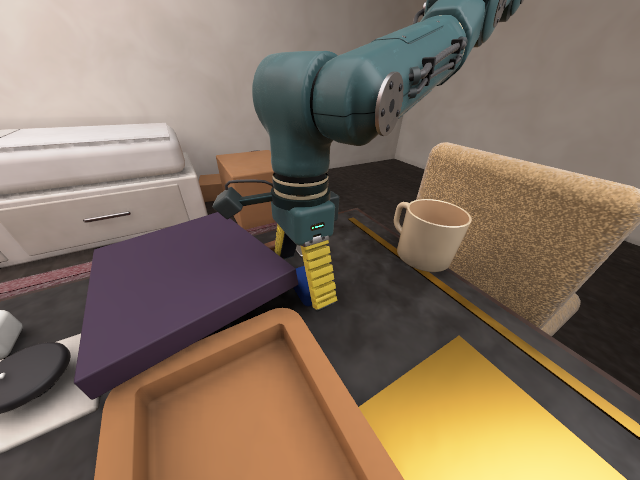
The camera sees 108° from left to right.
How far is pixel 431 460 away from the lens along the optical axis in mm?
201

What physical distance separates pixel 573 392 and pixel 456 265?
0.40m

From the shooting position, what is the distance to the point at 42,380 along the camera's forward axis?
22.1cm

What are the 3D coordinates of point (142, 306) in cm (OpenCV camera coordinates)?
(-20.0, 7.5, 26.5)

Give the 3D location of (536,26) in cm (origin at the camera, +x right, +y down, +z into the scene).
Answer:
(192.3, -189.6, 208.2)

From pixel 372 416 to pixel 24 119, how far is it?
9.534 feet

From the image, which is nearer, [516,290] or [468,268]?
[516,290]

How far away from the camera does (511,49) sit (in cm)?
226.5

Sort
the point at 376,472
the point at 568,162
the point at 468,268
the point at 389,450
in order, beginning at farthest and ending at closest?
the point at 568,162, the point at 468,268, the point at 389,450, the point at 376,472

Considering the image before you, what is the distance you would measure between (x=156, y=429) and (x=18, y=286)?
6.363 ft

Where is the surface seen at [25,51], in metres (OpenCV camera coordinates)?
(-2.003, -1.282, 1.594)

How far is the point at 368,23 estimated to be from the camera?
2601 mm

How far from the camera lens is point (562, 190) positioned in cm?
41.7

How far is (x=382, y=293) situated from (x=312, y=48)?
2.95 meters

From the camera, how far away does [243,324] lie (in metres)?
0.27

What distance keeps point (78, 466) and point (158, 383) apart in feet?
0.25

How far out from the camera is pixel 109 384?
0.21 m

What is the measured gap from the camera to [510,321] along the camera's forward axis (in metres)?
0.33

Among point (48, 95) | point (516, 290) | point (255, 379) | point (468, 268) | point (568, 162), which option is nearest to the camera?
point (255, 379)

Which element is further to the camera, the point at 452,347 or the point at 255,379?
the point at 452,347

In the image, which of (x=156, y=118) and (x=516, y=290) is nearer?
(x=516, y=290)

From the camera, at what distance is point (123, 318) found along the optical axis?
25.1 cm

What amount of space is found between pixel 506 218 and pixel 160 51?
2.67m
